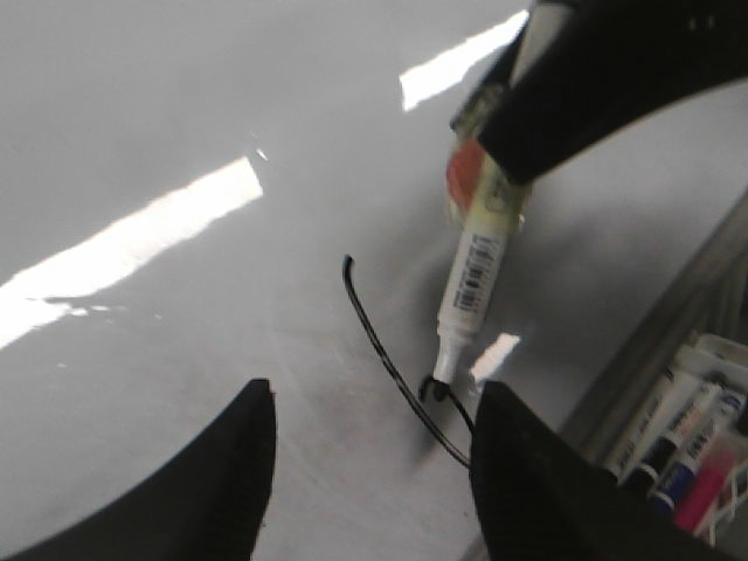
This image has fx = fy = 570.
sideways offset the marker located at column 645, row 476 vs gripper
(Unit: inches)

Just about 7.4 in to the right.

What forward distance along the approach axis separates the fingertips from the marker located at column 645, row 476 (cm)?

21.8 cm or so.

